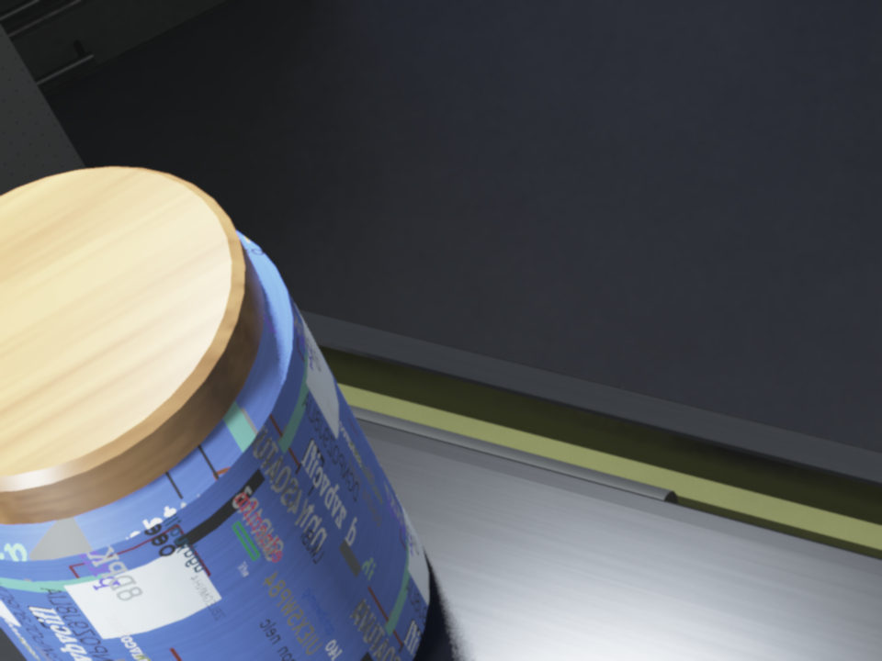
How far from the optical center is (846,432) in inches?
78.10

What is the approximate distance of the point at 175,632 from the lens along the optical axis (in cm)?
48.3

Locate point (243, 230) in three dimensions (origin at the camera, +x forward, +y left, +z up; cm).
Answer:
(233.4, 18.9, 9.5)

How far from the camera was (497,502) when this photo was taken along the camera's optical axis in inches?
22.24

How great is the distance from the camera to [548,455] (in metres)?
0.788

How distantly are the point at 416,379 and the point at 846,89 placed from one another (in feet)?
4.875

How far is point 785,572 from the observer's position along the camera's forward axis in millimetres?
530

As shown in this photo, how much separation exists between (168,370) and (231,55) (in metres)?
2.072

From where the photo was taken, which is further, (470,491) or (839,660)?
(470,491)

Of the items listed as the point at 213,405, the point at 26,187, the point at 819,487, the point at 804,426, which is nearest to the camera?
the point at 213,405

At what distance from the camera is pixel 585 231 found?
86.81 inches

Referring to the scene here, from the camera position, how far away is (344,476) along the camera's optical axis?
500 millimetres

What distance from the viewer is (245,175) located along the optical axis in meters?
2.381

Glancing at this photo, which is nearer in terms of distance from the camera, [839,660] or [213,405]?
[213,405]

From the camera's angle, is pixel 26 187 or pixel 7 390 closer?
pixel 7 390

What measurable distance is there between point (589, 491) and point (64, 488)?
163mm

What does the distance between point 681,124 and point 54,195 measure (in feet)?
5.878

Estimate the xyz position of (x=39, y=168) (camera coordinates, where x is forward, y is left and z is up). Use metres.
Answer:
(1.313, 0.216, 0.087)

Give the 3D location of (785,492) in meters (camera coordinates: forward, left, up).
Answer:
(0.747, -0.105, -0.050)

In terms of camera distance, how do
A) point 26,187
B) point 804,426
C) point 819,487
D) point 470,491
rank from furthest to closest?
point 804,426
point 819,487
point 470,491
point 26,187

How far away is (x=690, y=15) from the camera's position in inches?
92.17

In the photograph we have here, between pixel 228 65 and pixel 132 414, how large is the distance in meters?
2.067

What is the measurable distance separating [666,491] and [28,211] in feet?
0.699
